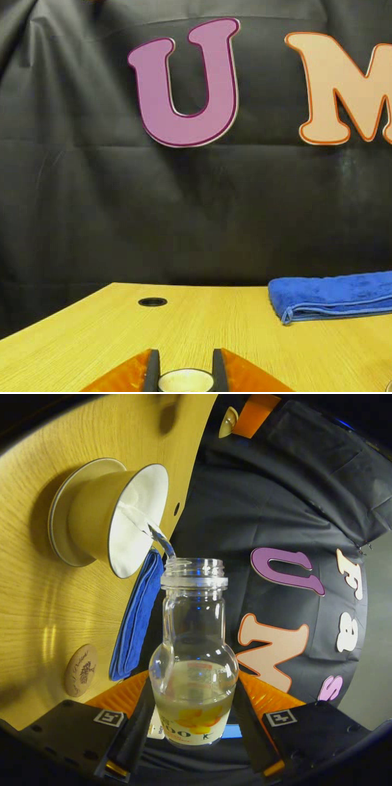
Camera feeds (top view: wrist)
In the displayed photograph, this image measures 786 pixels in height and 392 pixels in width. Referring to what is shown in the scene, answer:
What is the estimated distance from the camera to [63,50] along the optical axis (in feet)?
2.22

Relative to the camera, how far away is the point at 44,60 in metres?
0.65

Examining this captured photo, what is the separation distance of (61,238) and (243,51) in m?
0.64

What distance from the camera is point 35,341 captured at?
307 millimetres

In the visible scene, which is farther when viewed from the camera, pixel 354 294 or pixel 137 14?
pixel 137 14

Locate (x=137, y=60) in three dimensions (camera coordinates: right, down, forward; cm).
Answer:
(-14.0, -38.1, 68.1)

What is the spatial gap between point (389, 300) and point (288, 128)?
0.43m

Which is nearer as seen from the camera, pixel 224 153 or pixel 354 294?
pixel 354 294

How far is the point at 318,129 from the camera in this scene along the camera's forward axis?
0.60 meters

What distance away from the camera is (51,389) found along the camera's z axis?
20.4 centimetres

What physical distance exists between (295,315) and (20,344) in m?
0.39

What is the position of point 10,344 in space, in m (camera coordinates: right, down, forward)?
(-0.227, 0.201, 0.284)

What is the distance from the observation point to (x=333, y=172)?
610 mm

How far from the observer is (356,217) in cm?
59.7

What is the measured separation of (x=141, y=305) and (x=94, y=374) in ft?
0.89

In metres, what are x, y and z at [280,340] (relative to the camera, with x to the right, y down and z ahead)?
(0.111, 0.212, 0.351)

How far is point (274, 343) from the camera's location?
1.133 feet

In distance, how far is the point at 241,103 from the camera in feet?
2.11

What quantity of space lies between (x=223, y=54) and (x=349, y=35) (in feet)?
1.15

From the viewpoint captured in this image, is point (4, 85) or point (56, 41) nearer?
point (4, 85)

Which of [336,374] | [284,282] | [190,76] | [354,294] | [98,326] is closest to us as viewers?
[336,374]

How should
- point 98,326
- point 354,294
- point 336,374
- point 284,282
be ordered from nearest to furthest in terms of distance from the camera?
point 336,374 < point 98,326 < point 354,294 < point 284,282

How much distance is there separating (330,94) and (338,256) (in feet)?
1.31
